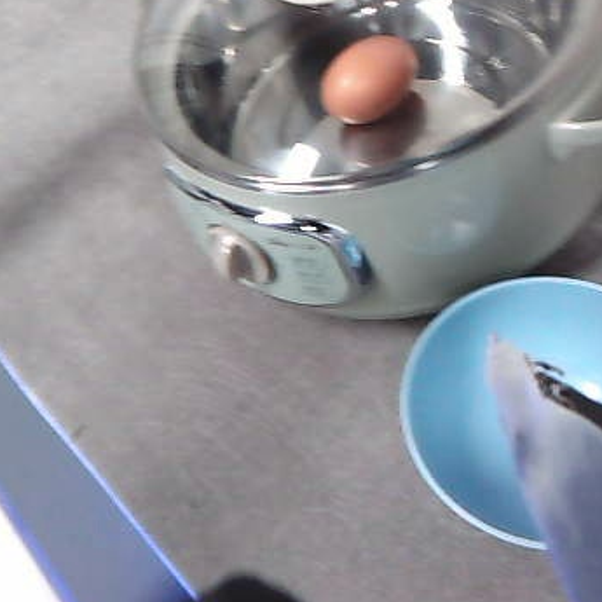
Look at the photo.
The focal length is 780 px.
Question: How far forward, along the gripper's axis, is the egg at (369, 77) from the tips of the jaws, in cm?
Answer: 31.7 cm

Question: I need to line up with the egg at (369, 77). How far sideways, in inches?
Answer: 3.0 in right

